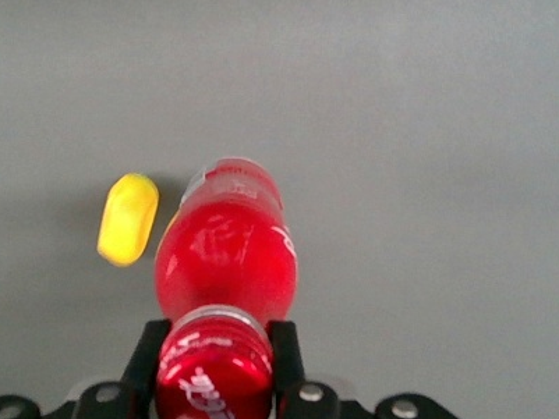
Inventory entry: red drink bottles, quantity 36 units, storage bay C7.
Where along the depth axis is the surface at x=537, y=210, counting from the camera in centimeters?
about 54.6 centimeters
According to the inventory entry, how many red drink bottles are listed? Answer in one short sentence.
The entry lists 36 units.
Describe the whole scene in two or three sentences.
A shiny red bottle with white lettering sits between the black jaws of a gripper at the bottom of the view. A small, rounded yellow object lies to its left. The background is a plain grey surface.
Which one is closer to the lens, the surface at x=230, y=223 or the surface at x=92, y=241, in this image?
the surface at x=230, y=223
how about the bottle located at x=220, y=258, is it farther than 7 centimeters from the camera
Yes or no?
yes
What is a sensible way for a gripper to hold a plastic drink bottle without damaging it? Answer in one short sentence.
Grip it firmly but gently so that it neither slips nor gets crushed.
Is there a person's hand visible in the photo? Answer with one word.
No
